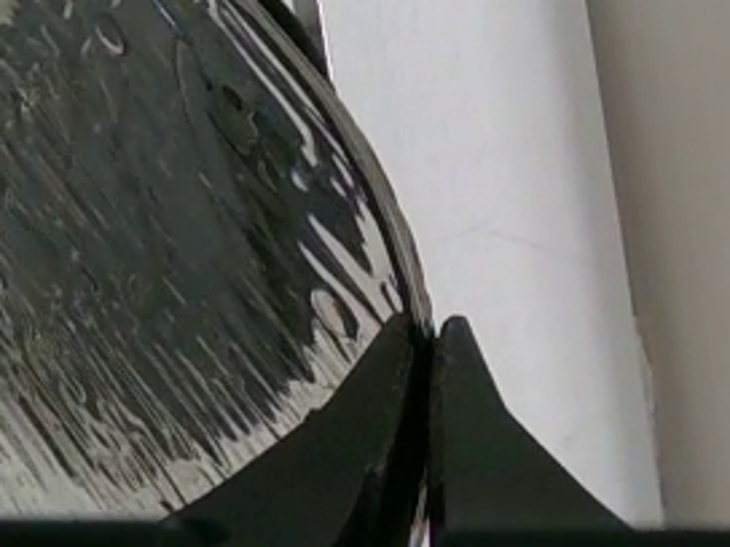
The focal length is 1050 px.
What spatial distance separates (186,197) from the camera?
0.575 feet

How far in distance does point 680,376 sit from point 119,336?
0.444 metres

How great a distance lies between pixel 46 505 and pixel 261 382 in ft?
0.198

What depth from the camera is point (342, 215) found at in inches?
6.37

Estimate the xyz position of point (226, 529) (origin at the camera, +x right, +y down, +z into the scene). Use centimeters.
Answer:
(-1.0, 1.8, 7.8)

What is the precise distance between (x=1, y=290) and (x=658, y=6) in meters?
0.418

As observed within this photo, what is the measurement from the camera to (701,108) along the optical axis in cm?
52.3

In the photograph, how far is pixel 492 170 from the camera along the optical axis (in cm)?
51.3

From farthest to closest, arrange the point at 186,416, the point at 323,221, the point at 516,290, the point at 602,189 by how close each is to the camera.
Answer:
the point at 602,189
the point at 516,290
the point at 186,416
the point at 323,221

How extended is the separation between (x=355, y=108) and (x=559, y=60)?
0.139 meters

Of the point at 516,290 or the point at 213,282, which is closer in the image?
the point at 213,282

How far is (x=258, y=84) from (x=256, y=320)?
0.038m

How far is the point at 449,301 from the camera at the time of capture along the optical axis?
49.5 cm

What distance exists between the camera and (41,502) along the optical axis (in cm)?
20.8

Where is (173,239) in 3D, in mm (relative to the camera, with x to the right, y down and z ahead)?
(-31, -6, 178)

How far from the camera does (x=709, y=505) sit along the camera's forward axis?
22.73 inches

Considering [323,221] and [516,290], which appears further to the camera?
[516,290]

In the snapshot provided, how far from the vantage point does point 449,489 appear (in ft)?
0.283

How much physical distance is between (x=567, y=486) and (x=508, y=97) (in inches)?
17.72

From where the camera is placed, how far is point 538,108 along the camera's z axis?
0.533 meters

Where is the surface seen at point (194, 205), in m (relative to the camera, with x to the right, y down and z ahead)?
(-0.027, -0.011, 0.175)

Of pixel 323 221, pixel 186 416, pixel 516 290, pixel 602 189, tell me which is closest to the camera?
pixel 323 221
